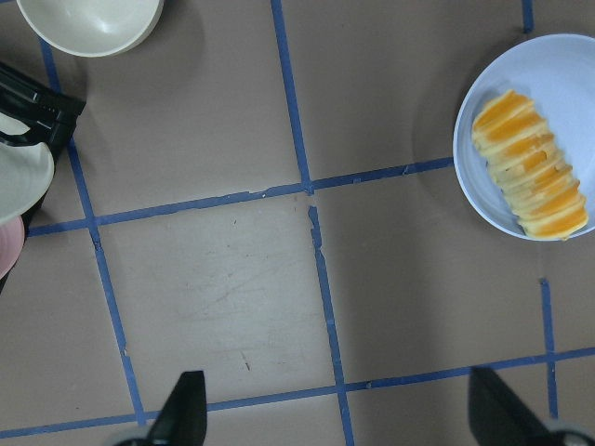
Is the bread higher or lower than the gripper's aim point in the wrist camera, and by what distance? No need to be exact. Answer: Up: 8 centimetres.
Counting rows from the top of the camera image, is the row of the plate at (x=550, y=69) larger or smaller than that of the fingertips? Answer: Smaller.
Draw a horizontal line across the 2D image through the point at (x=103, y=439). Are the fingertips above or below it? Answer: Above.
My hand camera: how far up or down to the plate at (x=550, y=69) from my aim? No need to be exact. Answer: Up: 18 centimetres.
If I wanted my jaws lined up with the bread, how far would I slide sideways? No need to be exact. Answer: Right: 20 centimetres.
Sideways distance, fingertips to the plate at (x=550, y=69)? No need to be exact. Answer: Right: 24 centimetres.
